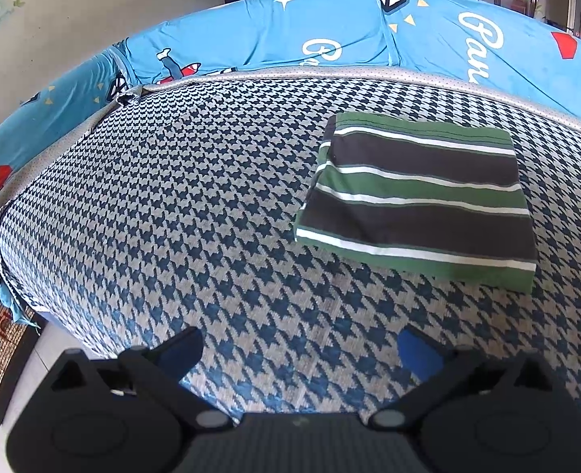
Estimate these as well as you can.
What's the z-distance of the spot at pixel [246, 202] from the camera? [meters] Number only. 0.307
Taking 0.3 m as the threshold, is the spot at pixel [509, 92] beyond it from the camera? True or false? True.
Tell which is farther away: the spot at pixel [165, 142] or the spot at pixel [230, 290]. spot at pixel [165, 142]
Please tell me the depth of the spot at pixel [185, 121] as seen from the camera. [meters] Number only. 0.469
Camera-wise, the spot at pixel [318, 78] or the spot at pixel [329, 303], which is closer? spot at pixel [329, 303]
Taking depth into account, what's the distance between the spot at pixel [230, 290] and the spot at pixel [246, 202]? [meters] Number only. 0.105
